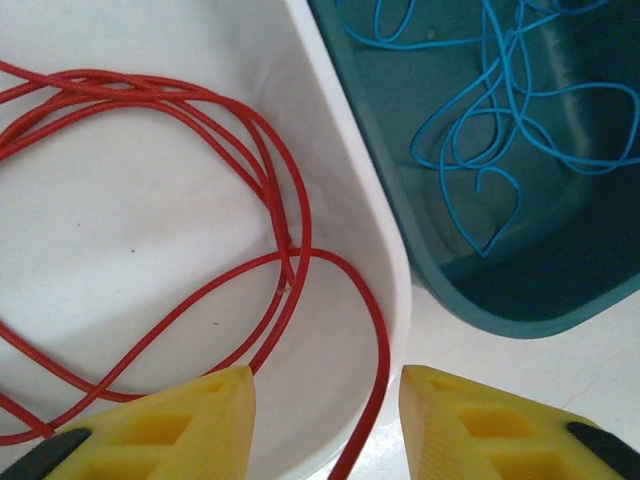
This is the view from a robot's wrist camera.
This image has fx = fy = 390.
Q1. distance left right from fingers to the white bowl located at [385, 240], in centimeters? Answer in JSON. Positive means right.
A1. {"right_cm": 1.6}

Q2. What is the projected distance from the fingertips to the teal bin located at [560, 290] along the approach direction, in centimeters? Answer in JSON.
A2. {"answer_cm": 5.3}

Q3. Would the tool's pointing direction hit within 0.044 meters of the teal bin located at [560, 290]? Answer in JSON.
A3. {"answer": false}

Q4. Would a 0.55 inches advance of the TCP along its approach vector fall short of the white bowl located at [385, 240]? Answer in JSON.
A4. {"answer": true}

